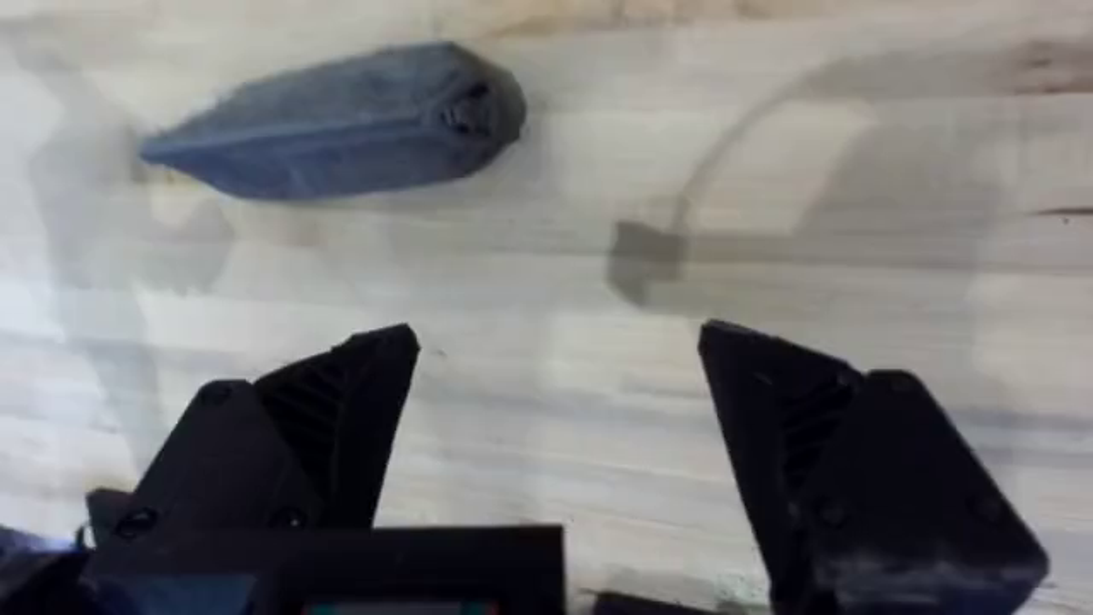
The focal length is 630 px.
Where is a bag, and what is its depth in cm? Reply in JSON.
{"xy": [342, 118], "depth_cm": 35.1}
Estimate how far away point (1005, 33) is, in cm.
31.2
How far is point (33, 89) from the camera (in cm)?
52.3
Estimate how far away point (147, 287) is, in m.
0.528
